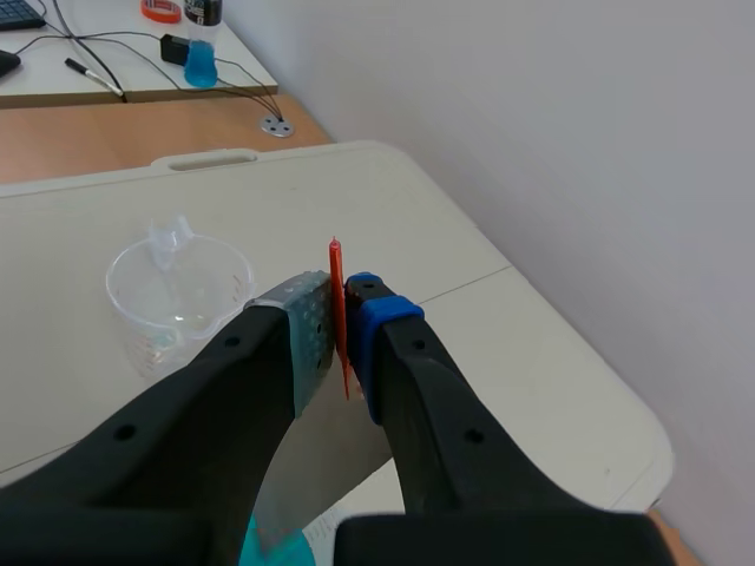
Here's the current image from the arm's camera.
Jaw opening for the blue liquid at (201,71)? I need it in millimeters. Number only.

57

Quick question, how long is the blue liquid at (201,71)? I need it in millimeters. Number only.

87

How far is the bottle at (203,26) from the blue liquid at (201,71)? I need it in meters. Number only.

0.097

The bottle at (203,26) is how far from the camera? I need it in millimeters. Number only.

909

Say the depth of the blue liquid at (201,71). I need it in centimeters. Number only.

98.0

